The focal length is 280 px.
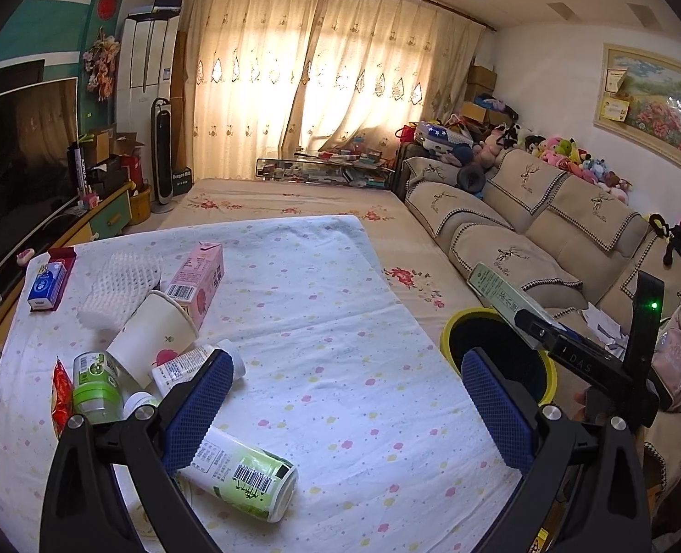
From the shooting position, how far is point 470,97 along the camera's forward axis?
228.3 centimetres

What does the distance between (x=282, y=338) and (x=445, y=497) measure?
9.44 inches

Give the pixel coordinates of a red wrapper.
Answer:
(62,395)

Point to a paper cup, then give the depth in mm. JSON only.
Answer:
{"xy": [154, 336], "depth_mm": 215}

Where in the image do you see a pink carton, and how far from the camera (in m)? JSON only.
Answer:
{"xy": [198, 276], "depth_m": 0.298}

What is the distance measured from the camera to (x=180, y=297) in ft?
0.867

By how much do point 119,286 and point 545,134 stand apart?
260.7cm

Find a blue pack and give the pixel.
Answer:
[47,285]

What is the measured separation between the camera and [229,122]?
7.443 ft

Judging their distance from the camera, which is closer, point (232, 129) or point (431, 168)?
point (431, 168)

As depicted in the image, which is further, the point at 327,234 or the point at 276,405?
the point at 327,234

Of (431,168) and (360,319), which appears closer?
(360,319)

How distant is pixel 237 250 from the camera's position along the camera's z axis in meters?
0.427

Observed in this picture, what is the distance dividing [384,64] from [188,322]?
9.411 ft

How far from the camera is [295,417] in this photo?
0.235m

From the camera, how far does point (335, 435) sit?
0.743ft

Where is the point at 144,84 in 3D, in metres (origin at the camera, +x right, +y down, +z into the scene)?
(-1.597, -1.557, 1.464)

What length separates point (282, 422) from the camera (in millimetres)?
228

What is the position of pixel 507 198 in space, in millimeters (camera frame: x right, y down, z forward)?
(1223, -569, 1756)

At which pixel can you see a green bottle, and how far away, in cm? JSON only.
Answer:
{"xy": [246, 476], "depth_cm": 14.0}

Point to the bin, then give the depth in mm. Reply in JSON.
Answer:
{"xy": [503, 350], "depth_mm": 481}

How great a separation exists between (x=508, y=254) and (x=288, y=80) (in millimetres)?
2361

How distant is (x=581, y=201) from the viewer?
1.187 m
